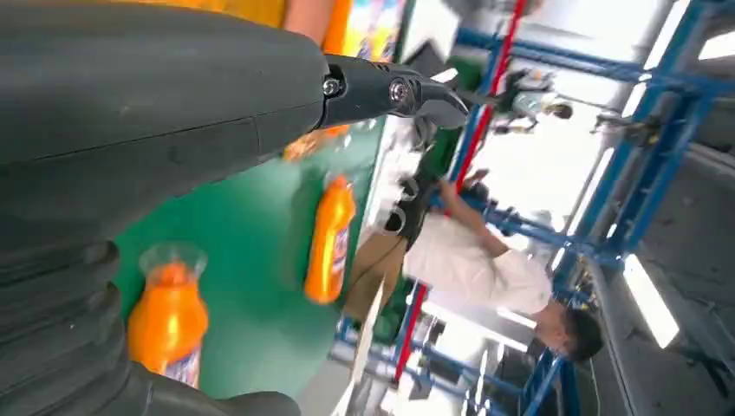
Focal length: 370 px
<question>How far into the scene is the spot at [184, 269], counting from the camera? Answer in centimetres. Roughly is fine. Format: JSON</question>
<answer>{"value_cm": 40}</answer>
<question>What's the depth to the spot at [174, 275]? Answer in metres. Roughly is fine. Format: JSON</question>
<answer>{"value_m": 0.39}</answer>
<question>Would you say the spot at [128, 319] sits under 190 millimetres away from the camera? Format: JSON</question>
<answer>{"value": false}</answer>
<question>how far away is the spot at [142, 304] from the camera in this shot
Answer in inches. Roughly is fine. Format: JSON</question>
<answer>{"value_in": 15}</answer>
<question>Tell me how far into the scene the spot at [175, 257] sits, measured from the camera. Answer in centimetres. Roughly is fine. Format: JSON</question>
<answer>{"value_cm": 40}</answer>
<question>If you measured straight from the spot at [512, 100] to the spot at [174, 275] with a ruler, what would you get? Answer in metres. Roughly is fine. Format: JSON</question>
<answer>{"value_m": 3.59}</answer>
